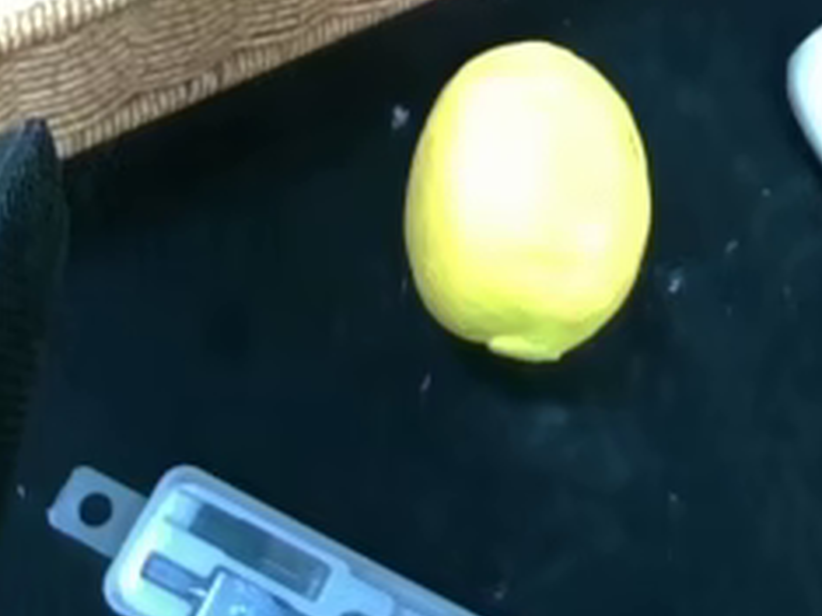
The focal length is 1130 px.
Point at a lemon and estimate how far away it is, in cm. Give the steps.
Location: (529, 176)
Edge pixels: (528, 43), (528, 358)
Span in pixels = 358 - 43 = 315 px
Real span ~ 7.7 cm
Depth = focal length * real span / span in pixels = 1130 * 7.7 / 315 = 27.6 cm
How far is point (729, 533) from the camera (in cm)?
28.9
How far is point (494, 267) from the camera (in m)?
0.262
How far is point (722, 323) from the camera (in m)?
0.316
